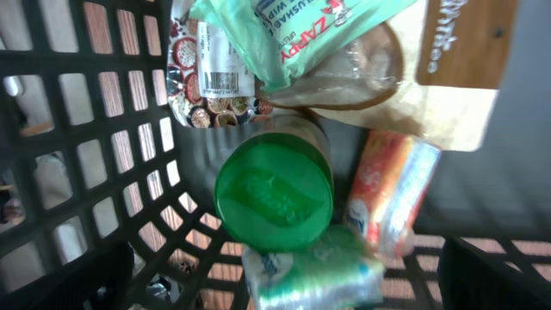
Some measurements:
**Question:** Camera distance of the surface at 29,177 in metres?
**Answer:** approximately 0.122 meters

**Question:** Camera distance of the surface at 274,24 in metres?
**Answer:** approximately 0.151 meters

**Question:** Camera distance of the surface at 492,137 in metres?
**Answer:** approximately 0.200 meters

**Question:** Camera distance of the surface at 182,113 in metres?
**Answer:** approximately 0.207 meters

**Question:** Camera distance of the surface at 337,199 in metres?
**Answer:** approximately 0.234 meters

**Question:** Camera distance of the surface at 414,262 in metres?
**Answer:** approximately 0.190 meters

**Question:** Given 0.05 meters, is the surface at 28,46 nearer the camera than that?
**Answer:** no

